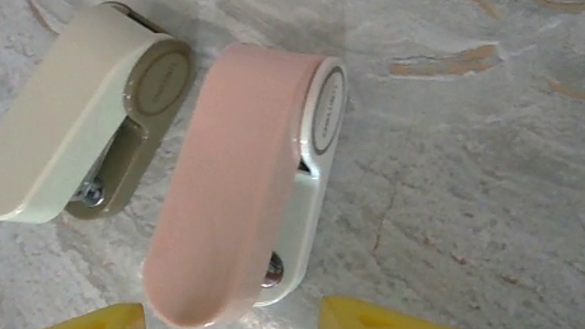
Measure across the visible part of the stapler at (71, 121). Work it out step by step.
Physical size ≈ 4.2 cm
Opposite edges: (22, 90), (145, 167)
Size in pixels = √((145 − 22)² + (167 − 90)²) = 145 px
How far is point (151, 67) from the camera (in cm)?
12.9
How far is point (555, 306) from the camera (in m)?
0.105
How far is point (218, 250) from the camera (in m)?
0.099
